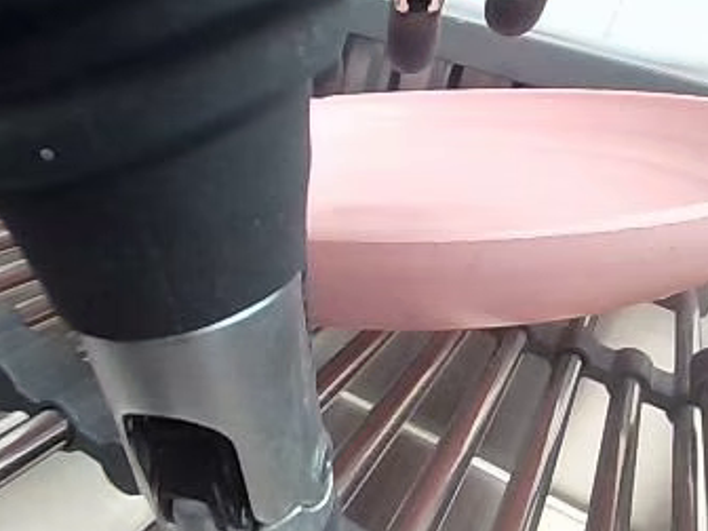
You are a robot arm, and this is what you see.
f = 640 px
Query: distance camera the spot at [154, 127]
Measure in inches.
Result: about 1.8 inches
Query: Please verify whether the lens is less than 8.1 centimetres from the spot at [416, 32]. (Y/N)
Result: N
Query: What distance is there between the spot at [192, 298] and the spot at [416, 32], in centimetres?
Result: about 16.4 centimetres
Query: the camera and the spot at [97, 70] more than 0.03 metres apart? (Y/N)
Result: Y
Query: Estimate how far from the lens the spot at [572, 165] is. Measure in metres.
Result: about 0.250 metres
